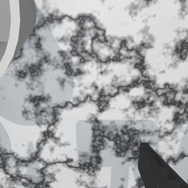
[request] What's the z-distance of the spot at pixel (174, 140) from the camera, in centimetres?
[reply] 21.3
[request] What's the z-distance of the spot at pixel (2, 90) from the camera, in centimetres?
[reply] 18.6
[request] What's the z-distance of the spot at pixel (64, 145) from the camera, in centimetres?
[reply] 20.6
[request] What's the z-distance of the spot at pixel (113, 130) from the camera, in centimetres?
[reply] 20.5
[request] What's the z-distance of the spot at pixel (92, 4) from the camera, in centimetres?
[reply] 17.1
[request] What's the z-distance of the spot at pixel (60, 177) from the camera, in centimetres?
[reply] 21.7
